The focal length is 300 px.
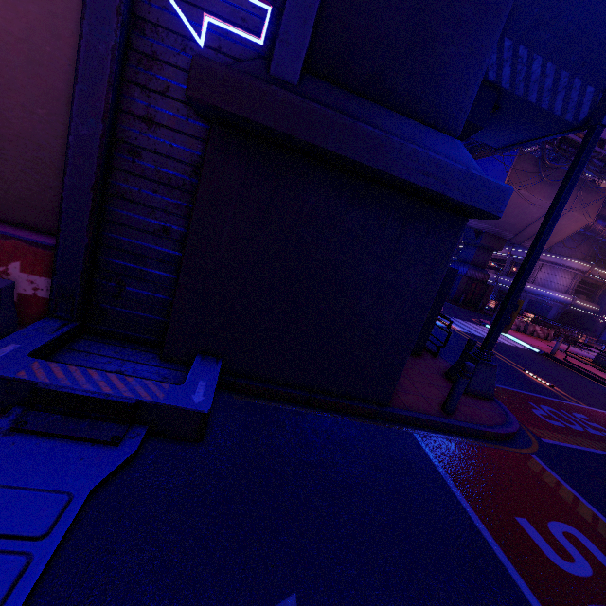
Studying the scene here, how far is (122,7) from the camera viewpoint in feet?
11.4

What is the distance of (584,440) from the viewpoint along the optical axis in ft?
23.8

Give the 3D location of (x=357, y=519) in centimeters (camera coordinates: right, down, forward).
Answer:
(58, 231, 324)

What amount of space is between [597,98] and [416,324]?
804cm

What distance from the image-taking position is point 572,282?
40906 mm

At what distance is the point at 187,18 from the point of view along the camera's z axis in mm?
3740

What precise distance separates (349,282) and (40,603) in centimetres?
424

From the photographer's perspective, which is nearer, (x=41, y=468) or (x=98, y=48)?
(x=41, y=468)

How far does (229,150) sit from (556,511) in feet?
22.4

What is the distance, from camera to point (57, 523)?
2.30m

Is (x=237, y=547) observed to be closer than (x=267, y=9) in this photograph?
Yes

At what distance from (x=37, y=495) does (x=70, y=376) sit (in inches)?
47.8

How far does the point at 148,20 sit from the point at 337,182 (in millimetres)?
2999

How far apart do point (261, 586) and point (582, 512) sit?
5123 mm

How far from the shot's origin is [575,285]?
40969 millimetres

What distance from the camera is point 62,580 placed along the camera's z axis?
2057mm

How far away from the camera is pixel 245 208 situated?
4121 mm

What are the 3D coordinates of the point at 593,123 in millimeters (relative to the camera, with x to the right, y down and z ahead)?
(5990, -3703, 6254)

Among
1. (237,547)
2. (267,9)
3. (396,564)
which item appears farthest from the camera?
(267,9)

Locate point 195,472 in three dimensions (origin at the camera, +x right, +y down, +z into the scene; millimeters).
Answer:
(-1125, 1769, 3172)

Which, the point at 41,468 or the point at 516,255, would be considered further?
the point at 516,255

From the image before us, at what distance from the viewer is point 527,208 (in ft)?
88.9

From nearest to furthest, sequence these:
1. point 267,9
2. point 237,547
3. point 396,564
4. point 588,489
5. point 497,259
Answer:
point 237,547
point 396,564
point 267,9
point 588,489
point 497,259
